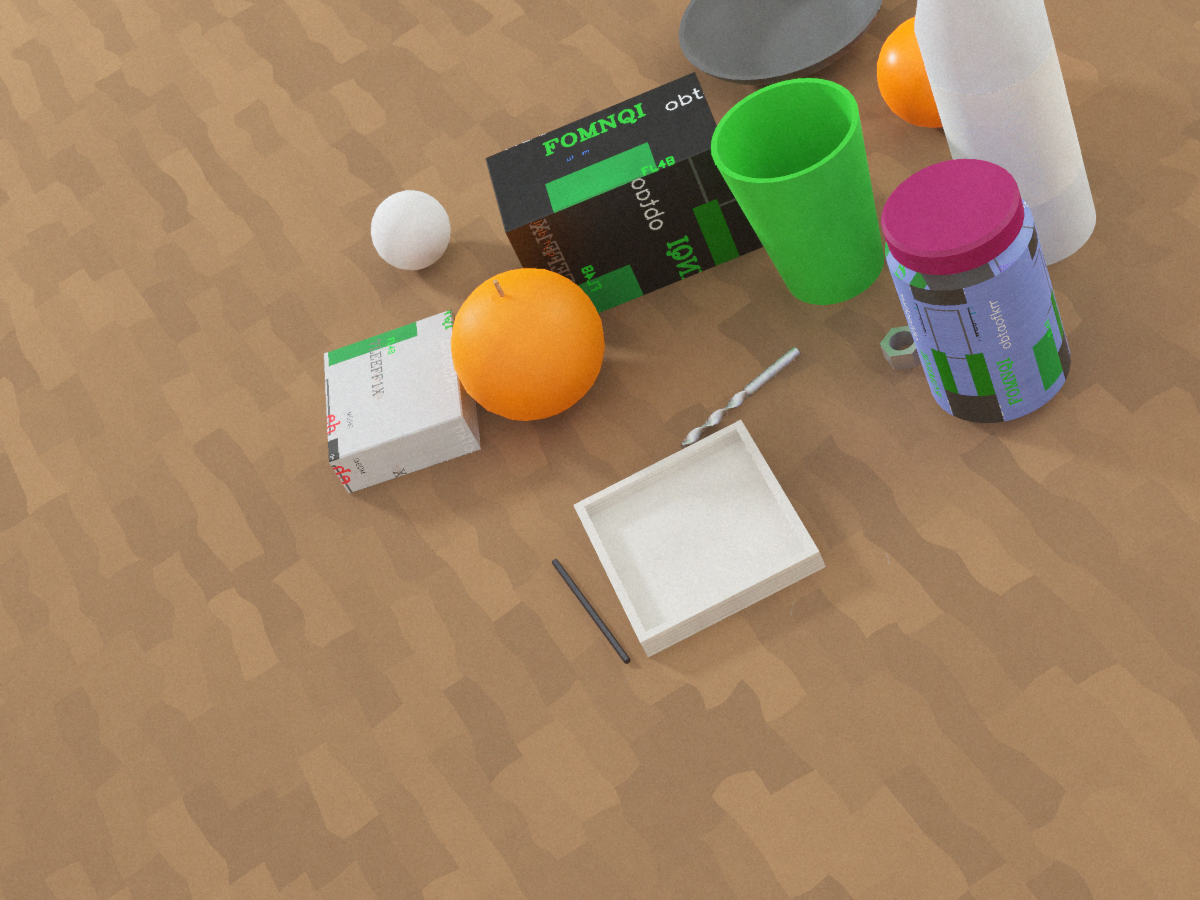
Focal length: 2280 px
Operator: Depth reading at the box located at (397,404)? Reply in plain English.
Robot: Roughly 46.6 in from the viewpoint.
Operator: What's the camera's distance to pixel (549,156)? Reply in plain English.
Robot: I'd say 47.2 in.
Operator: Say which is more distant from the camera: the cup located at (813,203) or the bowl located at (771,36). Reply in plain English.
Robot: The bowl is further away.
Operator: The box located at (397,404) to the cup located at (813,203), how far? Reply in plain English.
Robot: roughly 9.5 in
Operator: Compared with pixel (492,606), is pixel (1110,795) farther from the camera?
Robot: nope
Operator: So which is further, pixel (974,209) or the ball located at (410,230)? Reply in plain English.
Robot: That's the ball located at (410,230).
